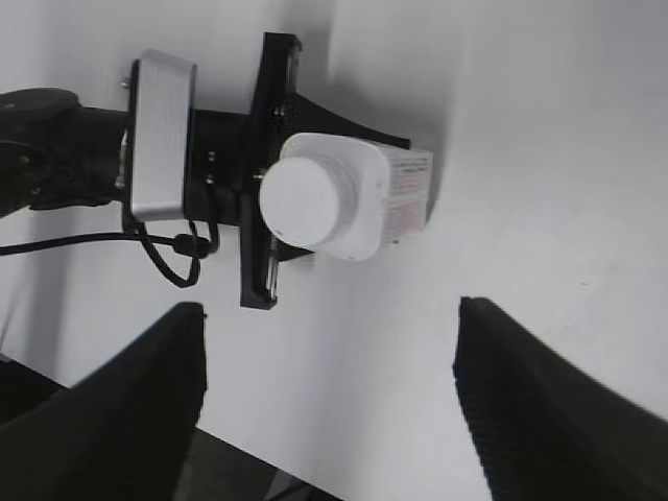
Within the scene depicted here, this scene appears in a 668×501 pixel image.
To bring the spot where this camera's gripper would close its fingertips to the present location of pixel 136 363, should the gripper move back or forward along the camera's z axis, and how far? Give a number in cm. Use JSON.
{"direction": "back", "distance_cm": 3.2}

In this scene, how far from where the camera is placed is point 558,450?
0.238 ft

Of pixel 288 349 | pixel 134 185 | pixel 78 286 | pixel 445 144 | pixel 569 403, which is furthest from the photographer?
pixel 78 286

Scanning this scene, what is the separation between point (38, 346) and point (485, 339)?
540 millimetres

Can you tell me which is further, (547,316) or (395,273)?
(395,273)

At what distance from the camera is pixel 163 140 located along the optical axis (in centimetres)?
22.5

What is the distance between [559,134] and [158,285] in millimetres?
327

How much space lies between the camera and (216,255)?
1.319 feet

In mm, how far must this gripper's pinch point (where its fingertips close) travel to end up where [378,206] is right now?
123

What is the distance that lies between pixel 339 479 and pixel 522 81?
0.997 ft

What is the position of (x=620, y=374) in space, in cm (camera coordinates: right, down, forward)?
(16.2, 8.1, 29.4)

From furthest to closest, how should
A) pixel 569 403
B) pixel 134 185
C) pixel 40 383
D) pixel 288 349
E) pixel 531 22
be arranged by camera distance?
pixel 40 383 > pixel 288 349 > pixel 531 22 > pixel 134 185 > pixel 569 403

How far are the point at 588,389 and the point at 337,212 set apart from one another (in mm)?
146

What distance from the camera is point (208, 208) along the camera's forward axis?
28.8 cm

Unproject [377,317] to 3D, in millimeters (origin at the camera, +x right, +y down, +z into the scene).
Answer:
(28, 59, 352)

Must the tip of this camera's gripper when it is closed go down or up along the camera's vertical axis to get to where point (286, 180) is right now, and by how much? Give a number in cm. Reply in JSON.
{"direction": "up", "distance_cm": 4.8}

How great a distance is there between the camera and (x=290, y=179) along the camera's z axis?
0.22 m

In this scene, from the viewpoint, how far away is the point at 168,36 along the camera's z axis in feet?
1.28

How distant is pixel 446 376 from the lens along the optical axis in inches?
13.29

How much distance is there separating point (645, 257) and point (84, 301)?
0.45 meters

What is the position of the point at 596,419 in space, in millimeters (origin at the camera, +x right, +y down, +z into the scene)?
(36, 26, 72)

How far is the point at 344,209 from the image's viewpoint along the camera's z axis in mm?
222

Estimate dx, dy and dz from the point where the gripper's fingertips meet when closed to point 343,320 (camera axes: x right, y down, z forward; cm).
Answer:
(0.7, 3.8, 24.1)

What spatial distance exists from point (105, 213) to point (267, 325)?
0.591 ft

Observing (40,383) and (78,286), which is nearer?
(78,286)

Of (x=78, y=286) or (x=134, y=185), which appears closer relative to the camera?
(x=134, y=185)

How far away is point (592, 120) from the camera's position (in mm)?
280
